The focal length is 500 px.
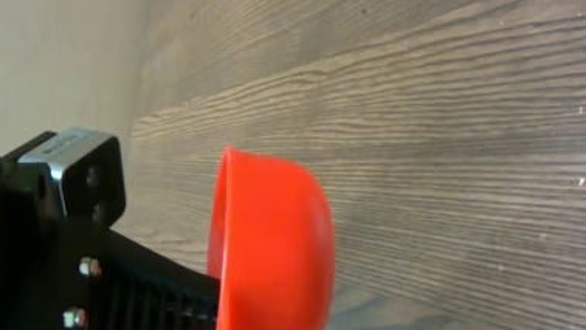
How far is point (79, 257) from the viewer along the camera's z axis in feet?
0.47

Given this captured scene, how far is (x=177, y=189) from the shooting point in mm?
588

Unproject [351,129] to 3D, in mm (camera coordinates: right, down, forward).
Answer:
(38, -23, 351)

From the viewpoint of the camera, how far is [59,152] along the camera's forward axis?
19.0cm

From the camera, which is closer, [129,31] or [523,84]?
[523,84]

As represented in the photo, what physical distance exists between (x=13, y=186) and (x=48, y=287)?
0.100 feet

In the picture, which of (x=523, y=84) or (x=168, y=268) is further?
(x=523, y=84)

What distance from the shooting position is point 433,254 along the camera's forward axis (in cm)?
27.6

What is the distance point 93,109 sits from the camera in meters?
0.74

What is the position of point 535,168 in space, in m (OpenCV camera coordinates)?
(0.108, 0.002, 0.242)

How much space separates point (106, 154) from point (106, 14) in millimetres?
649

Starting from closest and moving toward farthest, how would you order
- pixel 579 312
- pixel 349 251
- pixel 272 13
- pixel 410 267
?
pixel 579 312
pixel 410 267
pixel 349 251
pixel 272 13

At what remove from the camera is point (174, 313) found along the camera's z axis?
0.15 metres

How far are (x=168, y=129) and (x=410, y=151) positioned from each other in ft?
1.38

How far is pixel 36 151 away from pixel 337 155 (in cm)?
21.3

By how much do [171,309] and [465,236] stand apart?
168mm

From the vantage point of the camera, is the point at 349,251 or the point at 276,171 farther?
the point at 349,251

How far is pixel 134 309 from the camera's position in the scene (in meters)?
0.14

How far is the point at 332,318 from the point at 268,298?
0.745 ft

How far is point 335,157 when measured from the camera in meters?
0.36

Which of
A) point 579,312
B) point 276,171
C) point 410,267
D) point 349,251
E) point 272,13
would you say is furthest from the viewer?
point 272,13

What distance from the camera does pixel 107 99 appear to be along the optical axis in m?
0.76

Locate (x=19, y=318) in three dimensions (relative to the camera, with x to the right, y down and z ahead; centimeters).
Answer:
(-6.9, 3.9, 11.7)
